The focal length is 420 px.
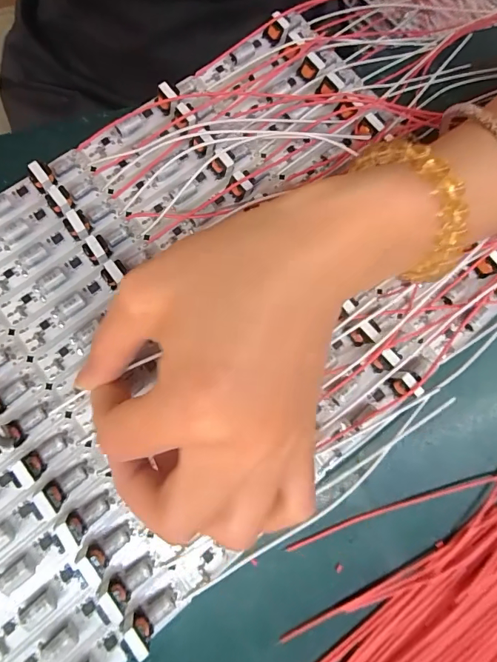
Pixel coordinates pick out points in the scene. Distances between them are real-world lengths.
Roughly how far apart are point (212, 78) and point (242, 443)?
19.0cm

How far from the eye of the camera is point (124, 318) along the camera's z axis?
0.138m

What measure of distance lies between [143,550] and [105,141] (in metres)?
0.189

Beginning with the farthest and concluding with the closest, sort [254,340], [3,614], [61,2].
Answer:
[61,2] > [3,614] > [254,340]

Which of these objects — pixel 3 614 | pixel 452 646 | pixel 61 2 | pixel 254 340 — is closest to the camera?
pixel 254 340

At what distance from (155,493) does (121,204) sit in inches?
5.08

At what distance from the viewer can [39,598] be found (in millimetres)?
168

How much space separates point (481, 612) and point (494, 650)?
0.040 feet

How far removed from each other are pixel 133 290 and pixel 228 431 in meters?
0.053

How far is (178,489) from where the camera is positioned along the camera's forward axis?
5.57 inches

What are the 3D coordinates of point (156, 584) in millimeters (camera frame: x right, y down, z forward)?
(-41, 100, 184)

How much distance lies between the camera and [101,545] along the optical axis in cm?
18.0

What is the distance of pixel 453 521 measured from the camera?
0.217 metres

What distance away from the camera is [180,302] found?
0.126 meters

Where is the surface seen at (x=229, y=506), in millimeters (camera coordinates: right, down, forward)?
(-9, 55, 148)

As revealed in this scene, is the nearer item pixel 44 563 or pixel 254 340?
pixel 254 340

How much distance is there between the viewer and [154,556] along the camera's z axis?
0.608 ft

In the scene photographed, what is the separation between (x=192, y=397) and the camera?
120 millimetres

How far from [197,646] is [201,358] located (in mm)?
136

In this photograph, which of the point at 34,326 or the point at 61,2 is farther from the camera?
the point at 61,2

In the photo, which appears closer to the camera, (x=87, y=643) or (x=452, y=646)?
(x=87, y=643)

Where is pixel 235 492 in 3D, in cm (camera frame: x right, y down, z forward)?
(-0.7, 4.9, 14.5)

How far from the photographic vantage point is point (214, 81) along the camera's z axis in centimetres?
21.1
